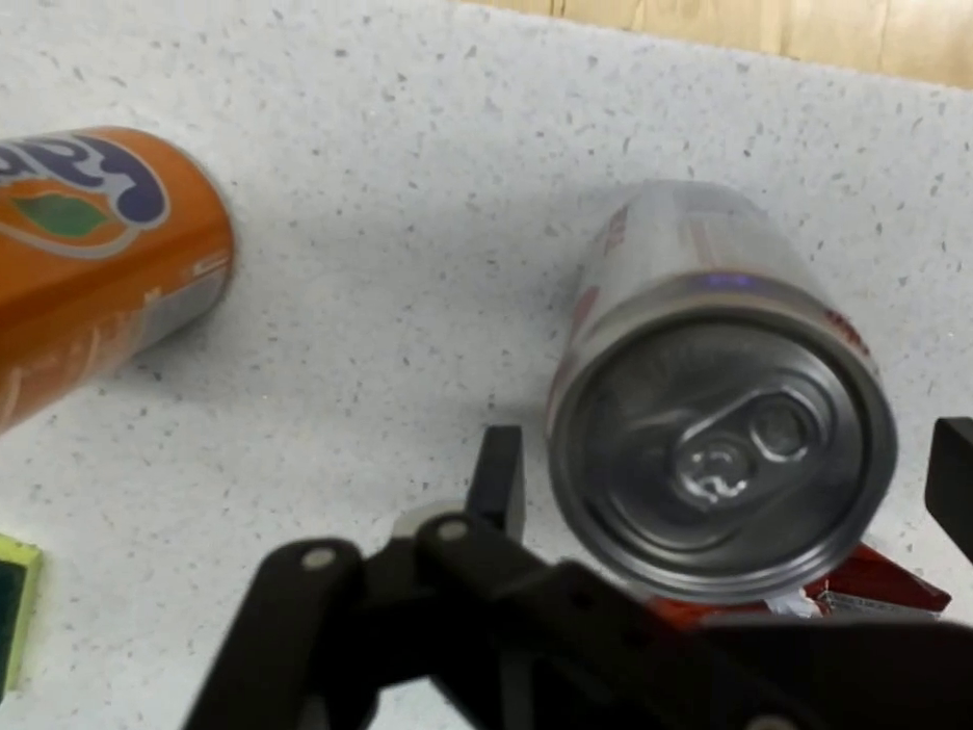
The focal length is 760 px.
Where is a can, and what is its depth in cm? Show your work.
Pixel: (722, 424)
Endpoints: (563, 354), (896, 449)
Apparent size = √((896 − 563)² + (449 − 354)²) = 346 px
Actual size ≈ 5.5 cm
Depth = focal length × actual size / apparent size = 760 × 5.5 / 346 = 12.1 cm
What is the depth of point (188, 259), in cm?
19.3
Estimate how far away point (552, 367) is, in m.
0.229
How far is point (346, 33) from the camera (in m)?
0.197
